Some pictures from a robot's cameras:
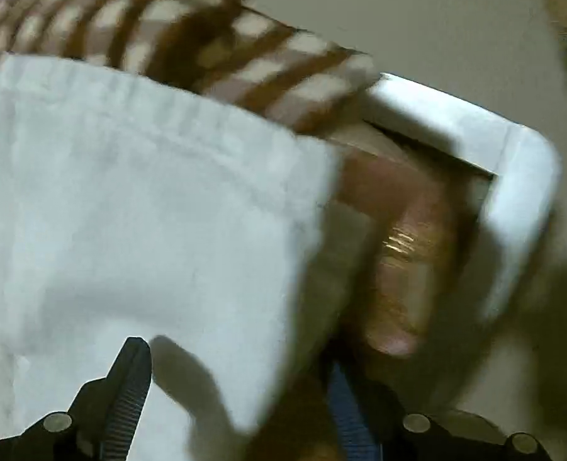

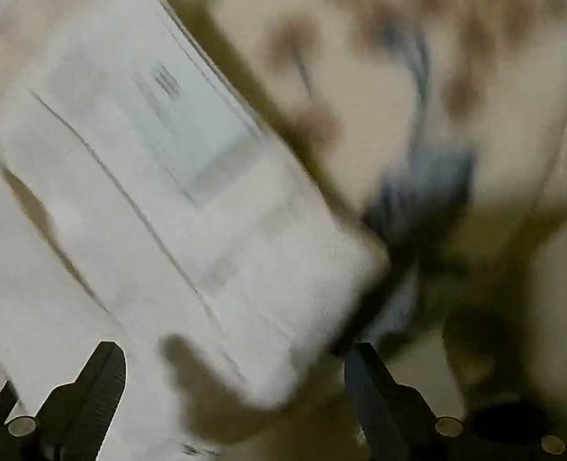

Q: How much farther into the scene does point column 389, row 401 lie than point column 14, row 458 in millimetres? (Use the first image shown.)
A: 28
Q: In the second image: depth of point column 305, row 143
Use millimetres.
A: 137
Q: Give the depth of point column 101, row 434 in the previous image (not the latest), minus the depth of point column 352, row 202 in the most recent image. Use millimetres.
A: -71
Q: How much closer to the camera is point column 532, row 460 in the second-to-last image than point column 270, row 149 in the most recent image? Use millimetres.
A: 73
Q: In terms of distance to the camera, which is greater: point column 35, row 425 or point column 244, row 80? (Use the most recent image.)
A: point column 244, row 80
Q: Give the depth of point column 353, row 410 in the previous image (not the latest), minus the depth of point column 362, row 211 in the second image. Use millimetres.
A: -57
